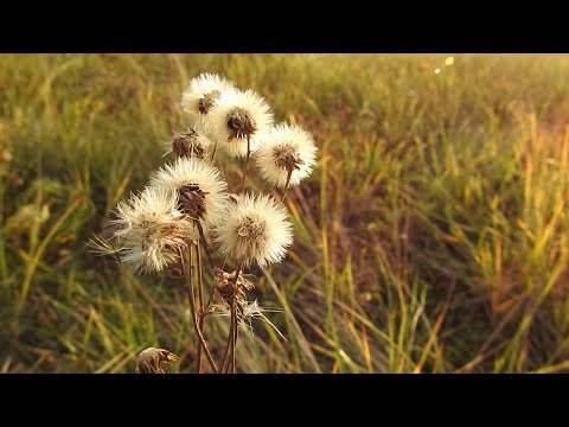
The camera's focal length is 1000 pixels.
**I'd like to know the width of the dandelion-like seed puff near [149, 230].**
0.02 m

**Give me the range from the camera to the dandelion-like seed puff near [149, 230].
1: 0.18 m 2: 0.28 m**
2: 0.28 m

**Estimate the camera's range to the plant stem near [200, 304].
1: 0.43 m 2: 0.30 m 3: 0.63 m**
2: 0.30 m

